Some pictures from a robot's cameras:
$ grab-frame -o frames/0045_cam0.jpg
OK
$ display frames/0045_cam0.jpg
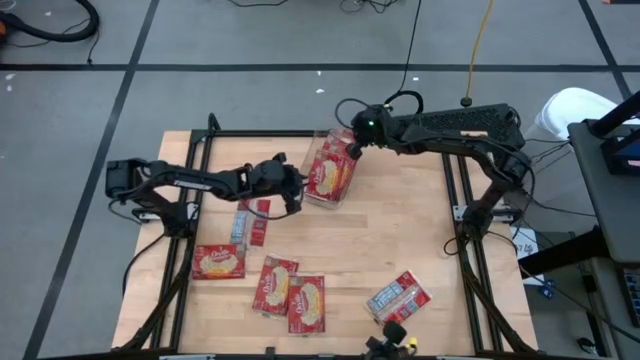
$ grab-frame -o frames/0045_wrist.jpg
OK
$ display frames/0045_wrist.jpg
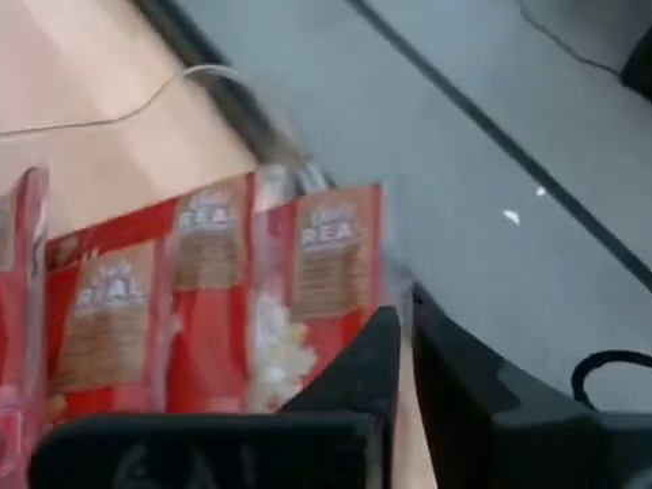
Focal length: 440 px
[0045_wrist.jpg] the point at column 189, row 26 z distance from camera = 0.3 meters
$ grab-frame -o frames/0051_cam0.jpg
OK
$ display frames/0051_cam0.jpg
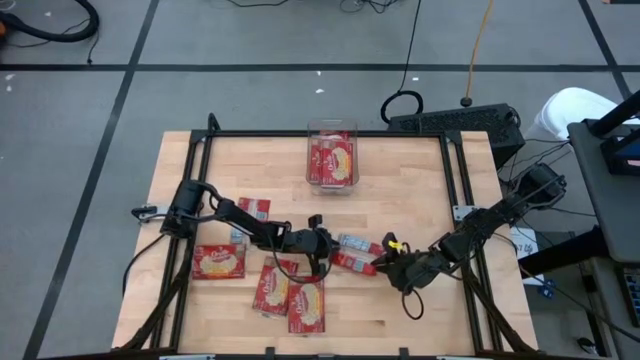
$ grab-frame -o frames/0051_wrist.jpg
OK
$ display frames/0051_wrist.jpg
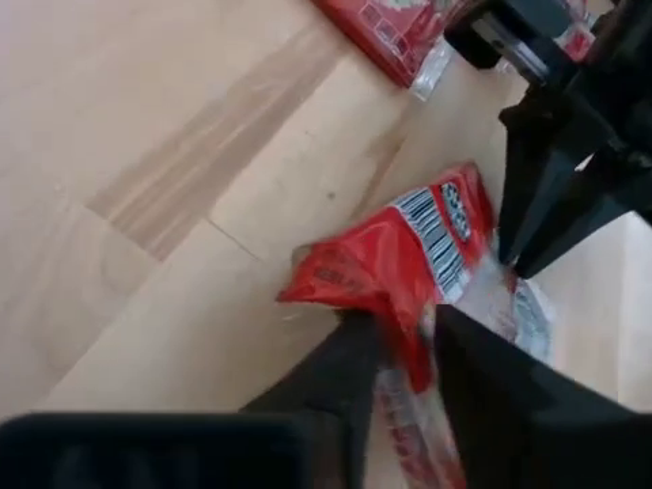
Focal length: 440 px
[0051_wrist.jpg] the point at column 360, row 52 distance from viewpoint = 0.2 meters
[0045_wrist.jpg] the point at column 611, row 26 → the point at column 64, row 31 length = 2.4 meters
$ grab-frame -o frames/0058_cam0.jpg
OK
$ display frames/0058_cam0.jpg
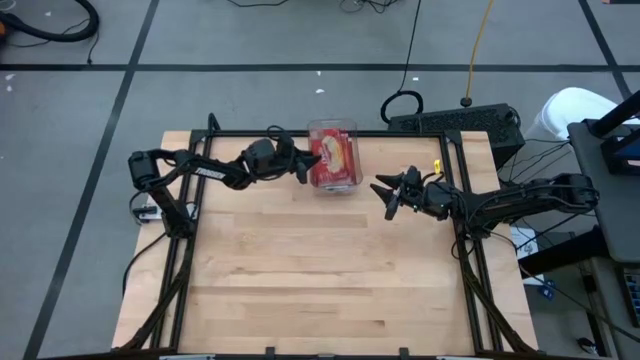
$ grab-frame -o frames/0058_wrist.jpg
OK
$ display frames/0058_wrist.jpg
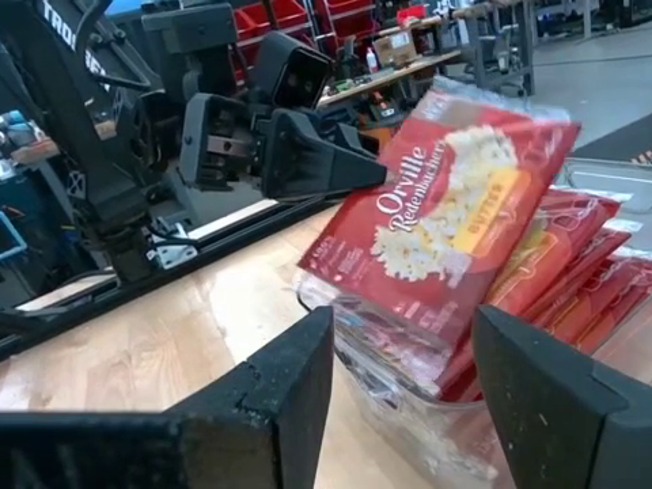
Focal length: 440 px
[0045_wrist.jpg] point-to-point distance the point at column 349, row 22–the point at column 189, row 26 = 1.6 meters
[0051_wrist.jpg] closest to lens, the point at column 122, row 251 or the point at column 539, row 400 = The point at column 539, row 400
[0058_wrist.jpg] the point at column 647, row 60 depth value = 3.9 meters
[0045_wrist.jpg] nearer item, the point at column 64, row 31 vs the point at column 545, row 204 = The point at column 64, row 31
